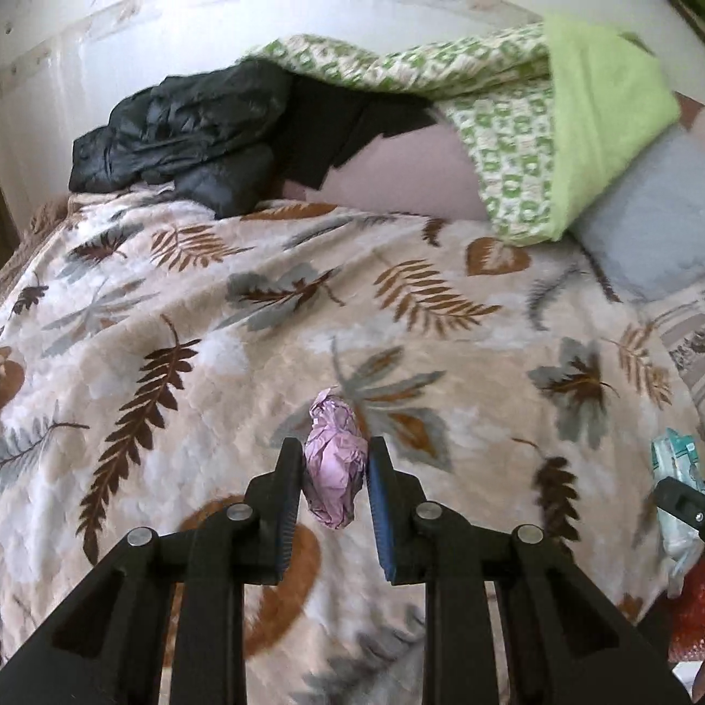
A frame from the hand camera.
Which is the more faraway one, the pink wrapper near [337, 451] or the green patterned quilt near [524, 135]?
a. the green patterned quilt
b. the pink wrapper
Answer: a
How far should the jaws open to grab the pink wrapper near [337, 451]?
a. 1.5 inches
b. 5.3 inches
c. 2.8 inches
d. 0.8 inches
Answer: d
